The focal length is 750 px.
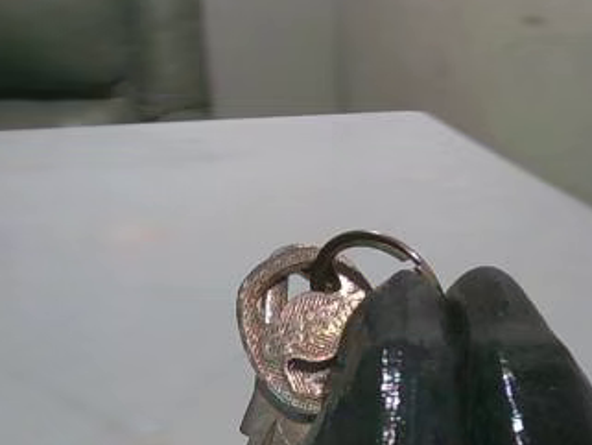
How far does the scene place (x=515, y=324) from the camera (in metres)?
0.077

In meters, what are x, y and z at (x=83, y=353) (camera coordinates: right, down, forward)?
(-0.105, 0.066, 0.381)

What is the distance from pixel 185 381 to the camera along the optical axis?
0.355 m

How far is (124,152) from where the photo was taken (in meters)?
0.877

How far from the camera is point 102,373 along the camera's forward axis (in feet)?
1.188

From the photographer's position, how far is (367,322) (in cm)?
8.2

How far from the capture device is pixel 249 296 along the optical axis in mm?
110

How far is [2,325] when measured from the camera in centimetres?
41.1

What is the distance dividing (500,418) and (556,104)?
3.063 ft

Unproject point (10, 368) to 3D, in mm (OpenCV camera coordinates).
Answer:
(-136, 71, 369)

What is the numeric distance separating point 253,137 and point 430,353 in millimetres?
815

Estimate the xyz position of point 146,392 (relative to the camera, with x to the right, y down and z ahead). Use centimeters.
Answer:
(-6.8, 7.8, 34.6)

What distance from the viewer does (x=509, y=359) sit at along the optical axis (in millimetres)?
69

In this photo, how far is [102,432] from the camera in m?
0.318
